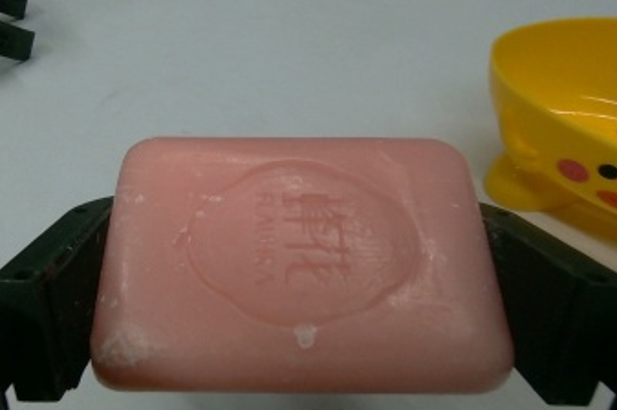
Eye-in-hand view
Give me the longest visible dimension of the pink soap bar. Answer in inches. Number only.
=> 3.0
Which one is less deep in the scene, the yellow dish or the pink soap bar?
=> pink soap bar
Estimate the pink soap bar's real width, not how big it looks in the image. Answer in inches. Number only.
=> 2.0
